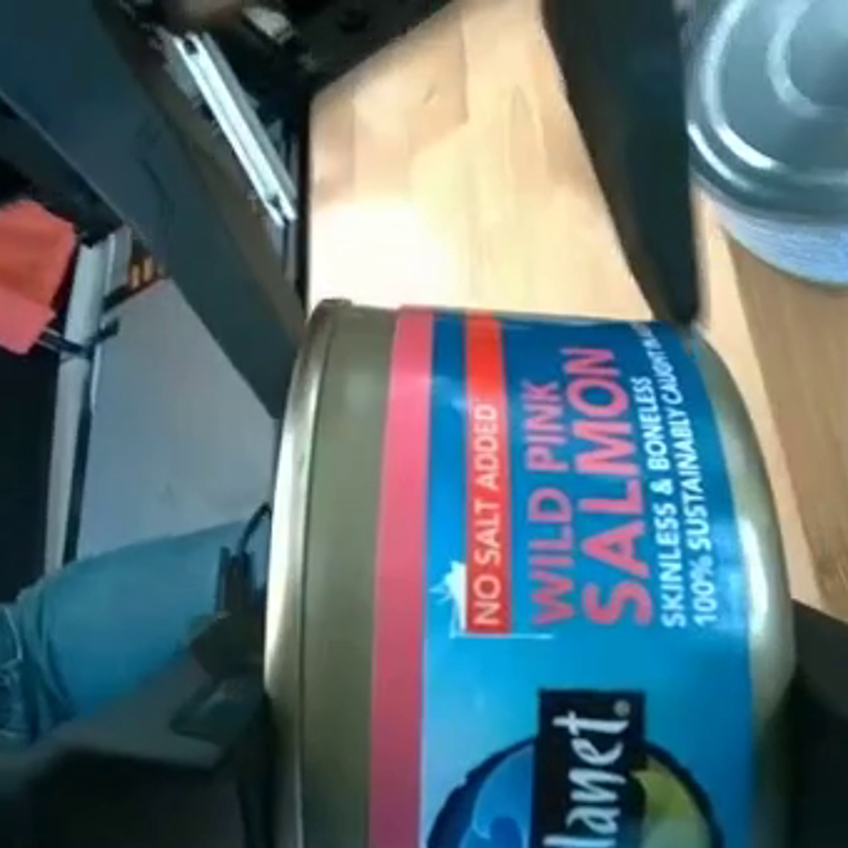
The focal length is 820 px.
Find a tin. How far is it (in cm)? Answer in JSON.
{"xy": [530, 639], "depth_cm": 6.9}
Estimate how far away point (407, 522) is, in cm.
7.3
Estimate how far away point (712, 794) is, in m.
0.07
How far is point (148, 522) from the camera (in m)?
2.04
